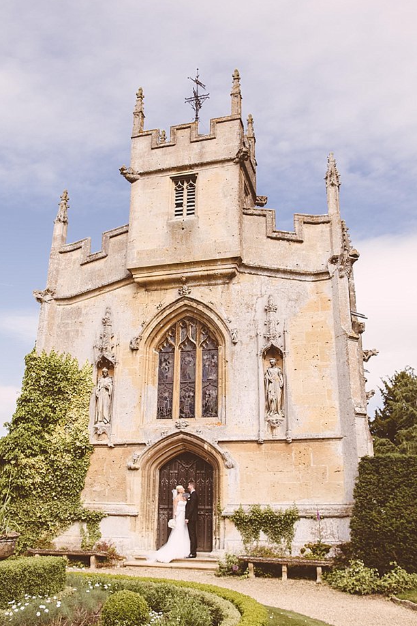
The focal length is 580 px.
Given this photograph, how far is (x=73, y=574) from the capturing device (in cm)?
1015

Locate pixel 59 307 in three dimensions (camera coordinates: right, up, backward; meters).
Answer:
(-4.80, 0.19, -18.41)

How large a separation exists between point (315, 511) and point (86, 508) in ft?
20.1

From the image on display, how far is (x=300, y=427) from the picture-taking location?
14.7 m

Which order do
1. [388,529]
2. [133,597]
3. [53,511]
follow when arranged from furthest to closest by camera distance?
[53,511] > [388,529] > [133,597]

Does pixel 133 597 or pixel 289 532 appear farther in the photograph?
pixel 289 532

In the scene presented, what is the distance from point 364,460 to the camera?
13454 millimetres

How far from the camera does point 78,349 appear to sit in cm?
1763

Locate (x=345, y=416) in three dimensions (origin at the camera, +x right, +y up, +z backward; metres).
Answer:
(3.40, -2.55, -14.38)

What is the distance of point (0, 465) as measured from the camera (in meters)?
16.1

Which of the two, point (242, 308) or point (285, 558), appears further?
point (242, 308)

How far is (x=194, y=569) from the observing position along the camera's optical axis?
1399cm

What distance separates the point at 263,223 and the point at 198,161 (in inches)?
113

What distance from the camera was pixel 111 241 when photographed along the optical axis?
18.5m

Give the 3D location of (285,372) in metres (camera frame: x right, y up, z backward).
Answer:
(2.04, -1.57, -15.26)

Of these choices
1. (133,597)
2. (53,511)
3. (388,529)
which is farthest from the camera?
(53,511)

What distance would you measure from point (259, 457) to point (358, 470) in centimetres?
250

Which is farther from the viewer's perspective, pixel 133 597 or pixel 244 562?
pixel 244 562

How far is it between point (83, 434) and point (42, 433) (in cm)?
112

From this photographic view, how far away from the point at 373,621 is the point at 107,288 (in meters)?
11.7

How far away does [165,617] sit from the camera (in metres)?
7.24

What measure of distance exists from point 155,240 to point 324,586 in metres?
10.3

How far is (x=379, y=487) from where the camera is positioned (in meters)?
13.0
